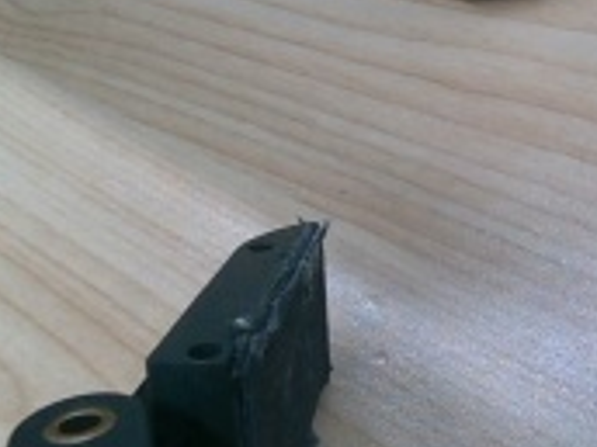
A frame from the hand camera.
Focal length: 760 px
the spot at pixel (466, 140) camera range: 126 mm.
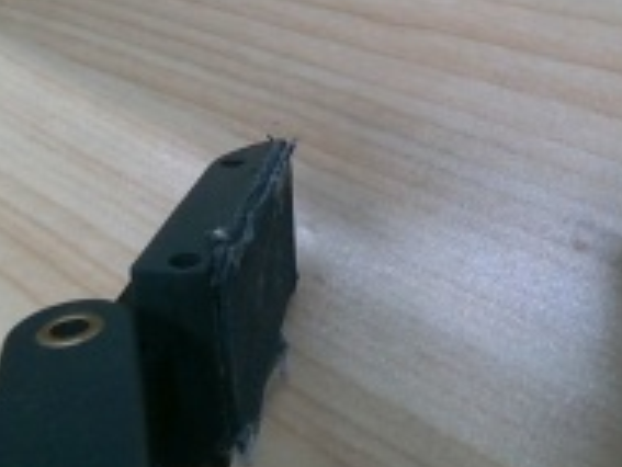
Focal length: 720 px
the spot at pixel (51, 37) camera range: 138 mm.
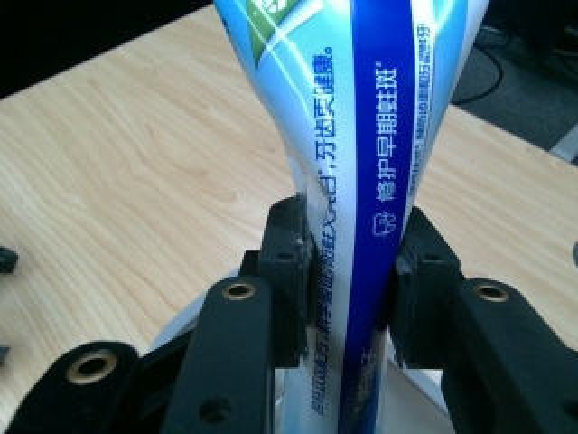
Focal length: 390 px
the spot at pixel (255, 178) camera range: 348 mm.
